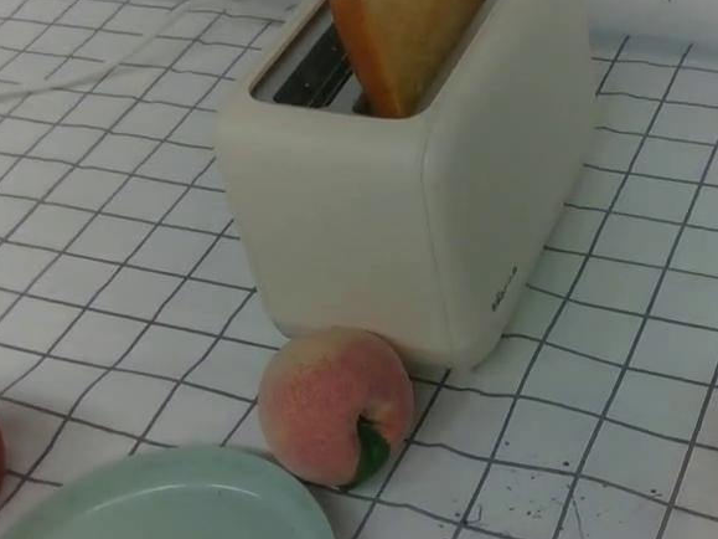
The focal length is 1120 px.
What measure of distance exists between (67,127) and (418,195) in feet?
1.457

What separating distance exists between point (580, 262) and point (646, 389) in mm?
108

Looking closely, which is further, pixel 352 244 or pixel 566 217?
pixel 566 217

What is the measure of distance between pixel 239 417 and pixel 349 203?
6.34 inches

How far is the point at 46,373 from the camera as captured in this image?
27.12 inches

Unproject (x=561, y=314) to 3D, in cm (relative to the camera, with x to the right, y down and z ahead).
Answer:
(11.4, 2.6, 63.1)

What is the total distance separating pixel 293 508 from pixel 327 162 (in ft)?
0.570

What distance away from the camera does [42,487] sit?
0.625 metres

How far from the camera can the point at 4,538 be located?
1.931 ft

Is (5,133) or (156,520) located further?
(5,133)

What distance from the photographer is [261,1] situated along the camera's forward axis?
957mm

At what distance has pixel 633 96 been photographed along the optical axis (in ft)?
2.512

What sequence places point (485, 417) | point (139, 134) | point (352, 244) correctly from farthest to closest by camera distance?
point (139, 134) > point (485, 417) > point (352, 244)

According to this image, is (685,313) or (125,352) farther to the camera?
(125,352)

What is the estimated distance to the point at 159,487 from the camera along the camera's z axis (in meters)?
0.602

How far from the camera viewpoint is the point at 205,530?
57.6 centimetres

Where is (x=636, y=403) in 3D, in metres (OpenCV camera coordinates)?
(0.145, 0.070, 0.574)

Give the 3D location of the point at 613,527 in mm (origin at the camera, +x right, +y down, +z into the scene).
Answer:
(120, 123, 522)

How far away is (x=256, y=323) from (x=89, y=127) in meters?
0.269

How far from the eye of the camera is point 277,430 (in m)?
0.556

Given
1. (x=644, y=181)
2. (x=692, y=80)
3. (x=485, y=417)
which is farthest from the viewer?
(x=692, y=80)

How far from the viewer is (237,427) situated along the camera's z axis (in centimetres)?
62.5

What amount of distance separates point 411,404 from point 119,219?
30.2 cm
